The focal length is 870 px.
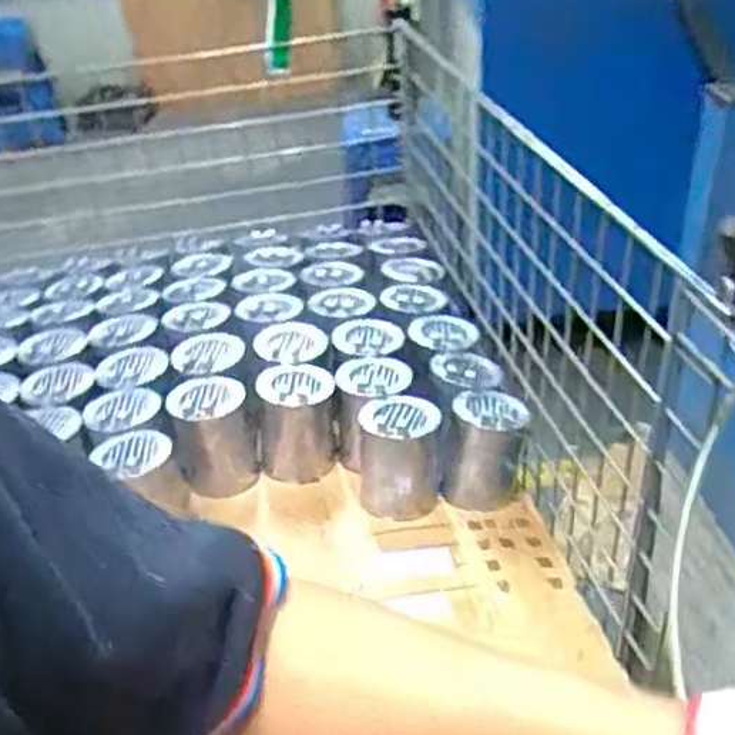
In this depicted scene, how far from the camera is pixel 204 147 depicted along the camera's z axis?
150.0 cm

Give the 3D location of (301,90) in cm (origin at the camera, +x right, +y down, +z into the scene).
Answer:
(-10.0, -40.9, 146.4)

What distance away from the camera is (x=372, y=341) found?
3.620 feet

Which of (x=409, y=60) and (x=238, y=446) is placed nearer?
(x=238, y=446)

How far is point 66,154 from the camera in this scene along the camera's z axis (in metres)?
1.449

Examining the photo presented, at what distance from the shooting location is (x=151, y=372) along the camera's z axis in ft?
3.570

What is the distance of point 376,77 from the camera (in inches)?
54.26

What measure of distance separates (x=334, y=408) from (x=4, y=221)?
70.7 cm

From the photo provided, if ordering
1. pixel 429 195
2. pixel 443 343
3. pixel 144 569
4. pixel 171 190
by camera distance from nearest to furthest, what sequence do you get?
pixel 144 569, pixel 443 343, pixel 429 195, pixel 171 190

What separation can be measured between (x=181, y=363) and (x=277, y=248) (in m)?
0.392

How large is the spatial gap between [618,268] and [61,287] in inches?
34.57

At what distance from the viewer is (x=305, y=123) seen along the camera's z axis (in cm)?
148.2

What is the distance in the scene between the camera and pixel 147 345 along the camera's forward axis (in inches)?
44.96

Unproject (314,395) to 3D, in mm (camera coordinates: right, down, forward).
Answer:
(-61, 38, 1018)

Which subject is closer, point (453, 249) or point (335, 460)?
point (335, 460)

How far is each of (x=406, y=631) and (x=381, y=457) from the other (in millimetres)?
578

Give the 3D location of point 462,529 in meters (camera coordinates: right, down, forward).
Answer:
(0.106, 0.183, 0.954)

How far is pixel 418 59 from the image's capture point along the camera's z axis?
1319 mm

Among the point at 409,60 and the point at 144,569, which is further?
the point at 409,60

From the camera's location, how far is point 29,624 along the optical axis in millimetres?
277

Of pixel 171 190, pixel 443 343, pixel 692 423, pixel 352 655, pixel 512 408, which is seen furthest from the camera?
pixel 171 190

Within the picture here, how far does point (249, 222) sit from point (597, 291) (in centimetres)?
81.2

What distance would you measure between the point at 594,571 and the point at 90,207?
1.034 metres
